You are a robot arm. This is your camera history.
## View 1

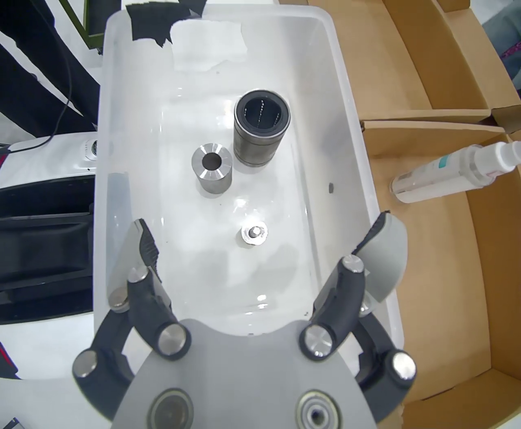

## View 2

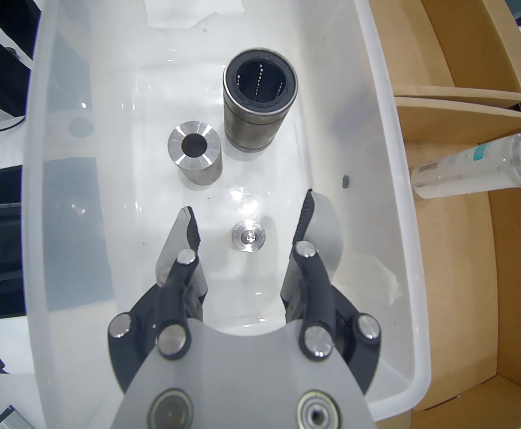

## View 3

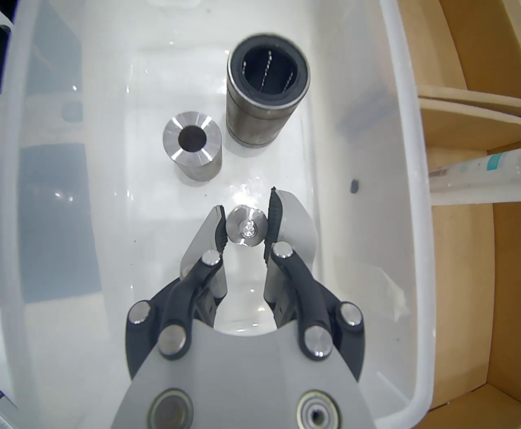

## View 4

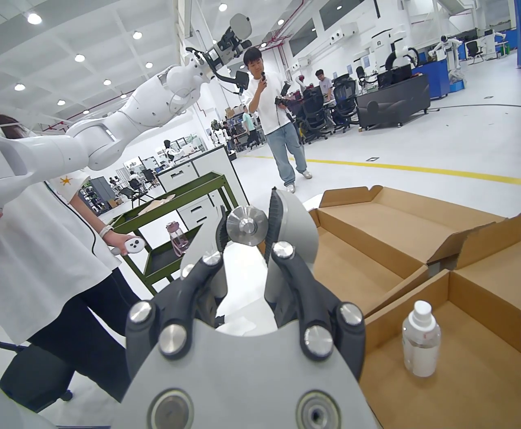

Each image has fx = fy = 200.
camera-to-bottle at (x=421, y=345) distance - 197 millimetres.
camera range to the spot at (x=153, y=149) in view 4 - 5891 millimetres.
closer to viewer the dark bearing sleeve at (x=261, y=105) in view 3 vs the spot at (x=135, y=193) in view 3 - The dark bearing sleeve at (x=261, y=105) in view 3.
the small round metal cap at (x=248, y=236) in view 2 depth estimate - 184 millimetres.
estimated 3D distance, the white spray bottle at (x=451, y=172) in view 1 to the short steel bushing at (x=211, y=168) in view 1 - 227 millimetres.
